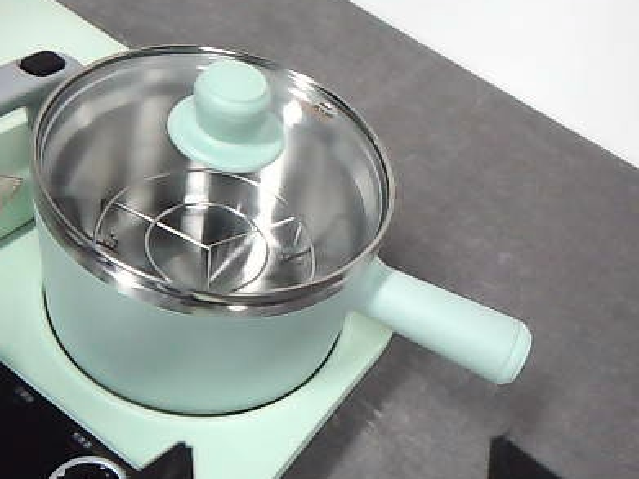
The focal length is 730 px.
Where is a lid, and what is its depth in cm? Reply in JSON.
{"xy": [175, 213], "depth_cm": 37.4}
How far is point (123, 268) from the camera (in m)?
0.281
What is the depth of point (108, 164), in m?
0.353
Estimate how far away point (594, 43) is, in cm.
61.8
